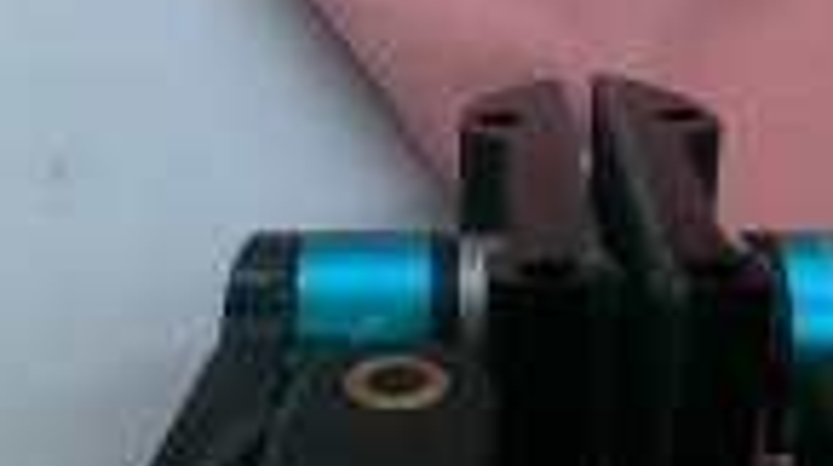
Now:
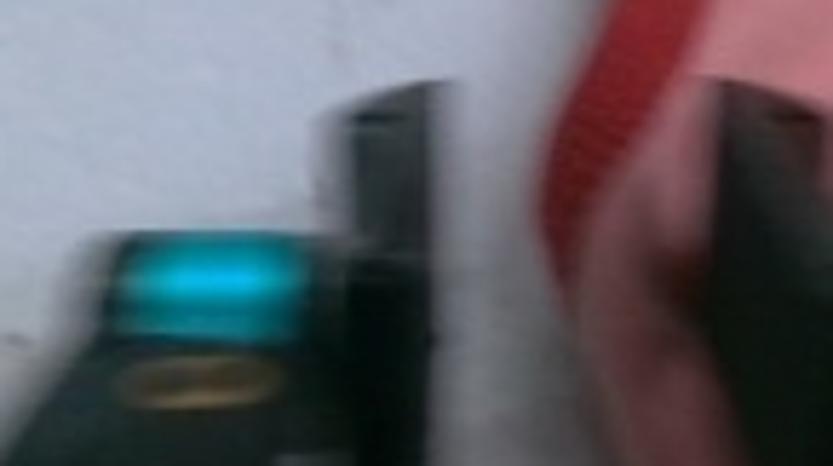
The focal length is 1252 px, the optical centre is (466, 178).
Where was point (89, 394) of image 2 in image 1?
on the gripper
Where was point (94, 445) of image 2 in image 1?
on the gripper
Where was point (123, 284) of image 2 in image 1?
on the gripper
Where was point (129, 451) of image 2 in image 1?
on the gripper
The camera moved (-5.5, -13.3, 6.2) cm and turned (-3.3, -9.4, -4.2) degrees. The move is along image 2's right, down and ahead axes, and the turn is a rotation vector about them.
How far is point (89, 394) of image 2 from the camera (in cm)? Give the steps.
In image 1: it moves with the camera, so can't triangulate
Depth by eye ≈ 7.4 cm
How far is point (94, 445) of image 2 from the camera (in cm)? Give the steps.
In image 1: it moves with the camera, so can't triangulate
Depth by eye ≈ 6.9 cm
